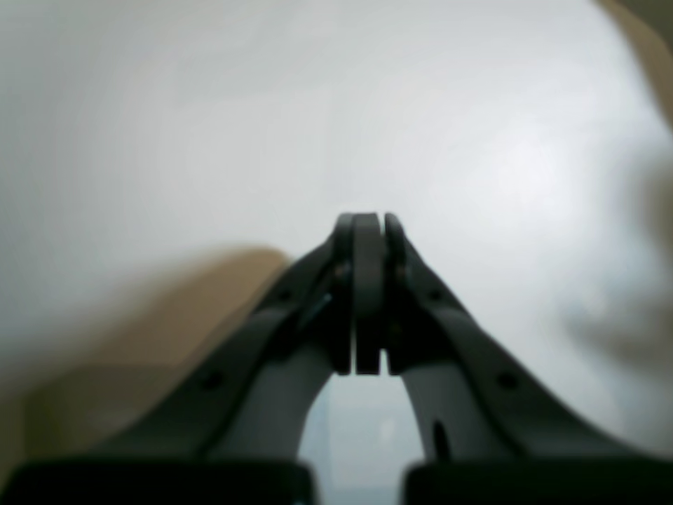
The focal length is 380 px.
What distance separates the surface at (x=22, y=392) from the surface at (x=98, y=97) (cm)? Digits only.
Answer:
11.8
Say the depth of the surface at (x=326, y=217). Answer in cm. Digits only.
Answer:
15.6
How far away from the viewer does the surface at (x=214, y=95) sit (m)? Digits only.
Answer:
0.151
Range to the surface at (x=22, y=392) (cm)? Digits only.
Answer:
15.6
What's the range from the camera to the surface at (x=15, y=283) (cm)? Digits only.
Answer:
15.2
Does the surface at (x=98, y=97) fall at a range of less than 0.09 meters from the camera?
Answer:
nope
